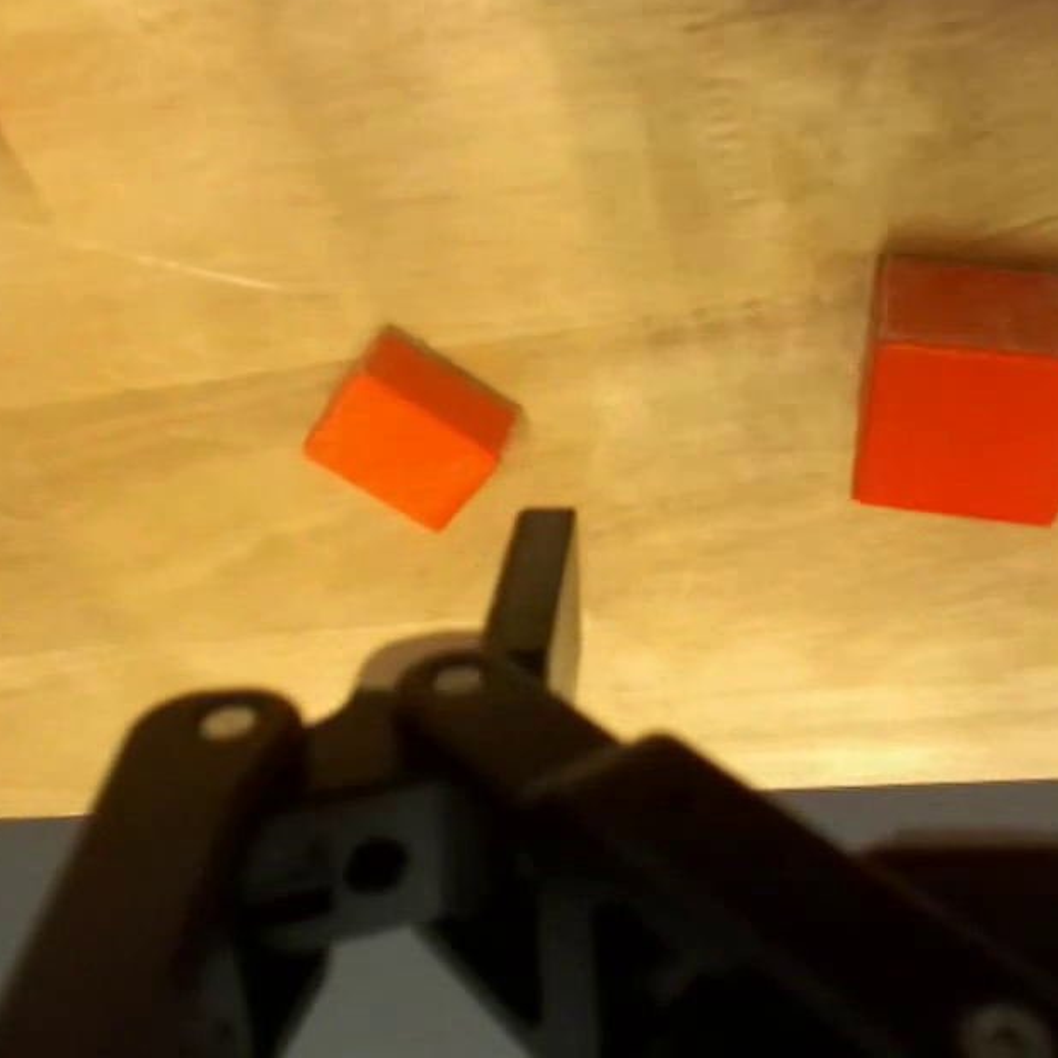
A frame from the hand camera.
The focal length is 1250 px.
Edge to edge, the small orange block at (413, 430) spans 3 centimeters.
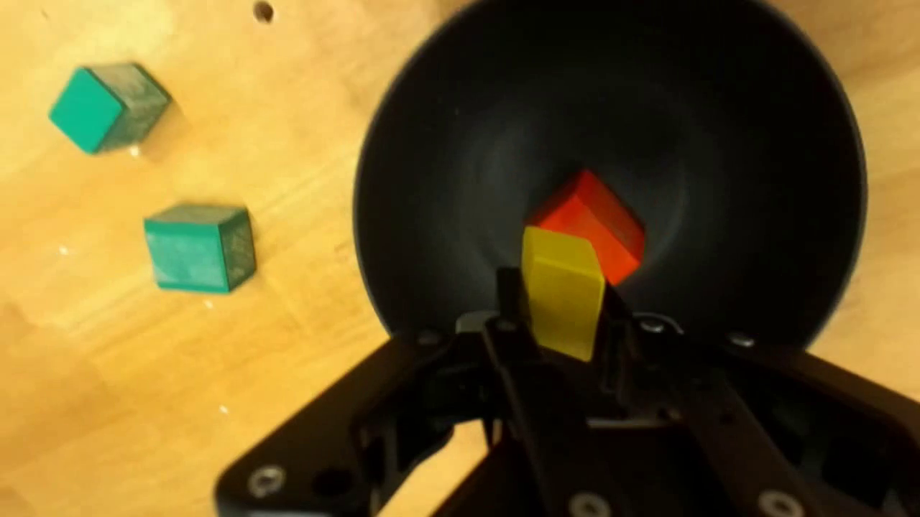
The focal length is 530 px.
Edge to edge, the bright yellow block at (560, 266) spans 2 centimeters.
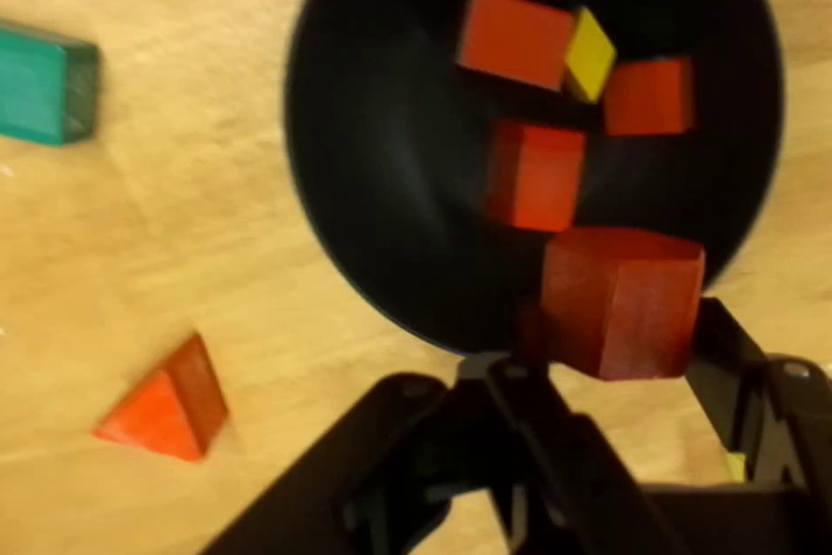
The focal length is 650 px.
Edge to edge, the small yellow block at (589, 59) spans 2 centimeters.
